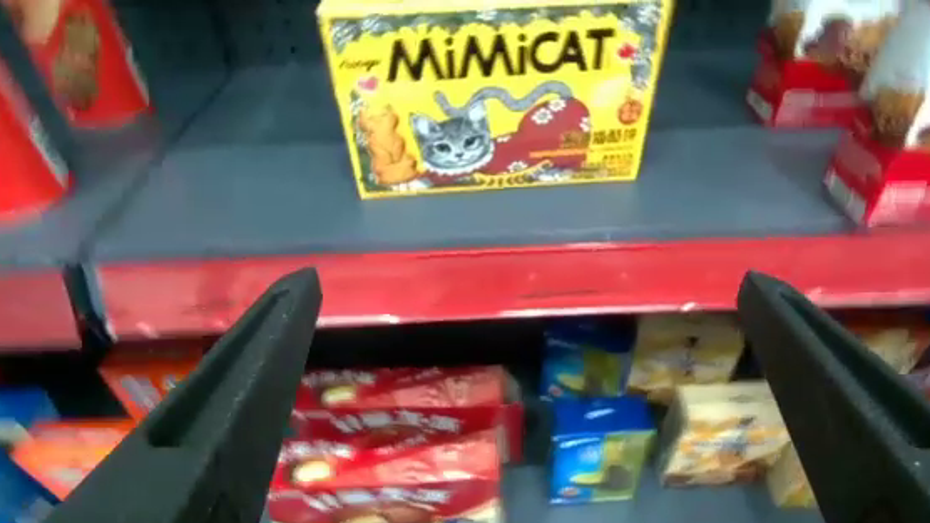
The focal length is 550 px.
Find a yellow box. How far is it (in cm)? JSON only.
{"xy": [494, 91], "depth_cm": 29.4}
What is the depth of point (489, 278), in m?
0.30
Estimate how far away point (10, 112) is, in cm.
30.5
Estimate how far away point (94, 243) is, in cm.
30.6
